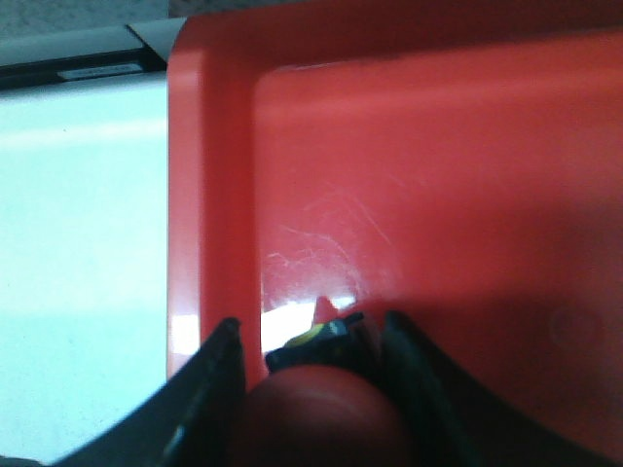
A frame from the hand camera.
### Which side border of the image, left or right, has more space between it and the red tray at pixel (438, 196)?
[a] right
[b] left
[b]

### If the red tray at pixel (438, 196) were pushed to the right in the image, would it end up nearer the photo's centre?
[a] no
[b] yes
[a]

